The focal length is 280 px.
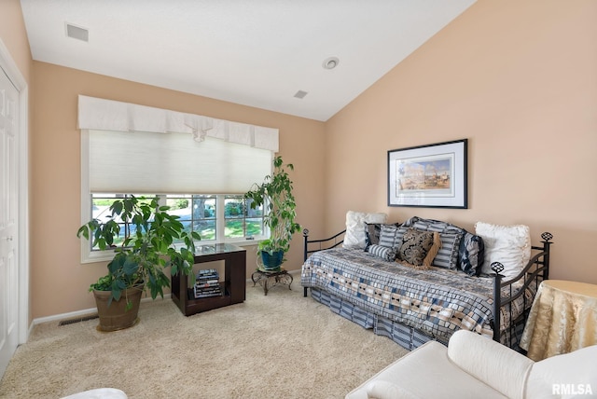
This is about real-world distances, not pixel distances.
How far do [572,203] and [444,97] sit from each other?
5.21ft

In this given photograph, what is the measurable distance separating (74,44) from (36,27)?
257 millimetres

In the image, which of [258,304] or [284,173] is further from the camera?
[284,173]

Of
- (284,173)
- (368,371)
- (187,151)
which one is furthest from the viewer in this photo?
(284,173)

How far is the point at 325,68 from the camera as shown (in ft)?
11.3

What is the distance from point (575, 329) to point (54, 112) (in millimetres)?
4601

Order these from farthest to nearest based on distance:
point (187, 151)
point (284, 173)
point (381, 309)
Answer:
point (284, 173) > point (187, 151) > point (381, 309)

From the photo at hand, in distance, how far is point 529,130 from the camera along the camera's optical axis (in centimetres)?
258

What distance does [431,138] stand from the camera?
10.9 feet

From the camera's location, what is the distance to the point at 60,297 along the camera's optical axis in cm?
284

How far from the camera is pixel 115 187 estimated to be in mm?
3021

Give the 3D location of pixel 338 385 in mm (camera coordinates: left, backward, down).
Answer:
(-265, -1884, 1243)

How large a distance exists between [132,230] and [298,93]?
269 cm

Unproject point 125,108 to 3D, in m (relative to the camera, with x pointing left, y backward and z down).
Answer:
(1.86, -3.03, -0.98)

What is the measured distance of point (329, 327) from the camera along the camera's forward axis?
2.69 metres

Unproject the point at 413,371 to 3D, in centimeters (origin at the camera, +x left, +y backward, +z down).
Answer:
(-55, -135, 82)

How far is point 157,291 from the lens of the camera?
261cm

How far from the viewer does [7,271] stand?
6.89 ft

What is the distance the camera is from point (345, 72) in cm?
360

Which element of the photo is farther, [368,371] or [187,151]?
[187,151]

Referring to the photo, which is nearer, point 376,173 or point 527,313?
point 527,313

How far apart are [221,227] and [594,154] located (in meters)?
3.82

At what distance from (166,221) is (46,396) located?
1.52 m
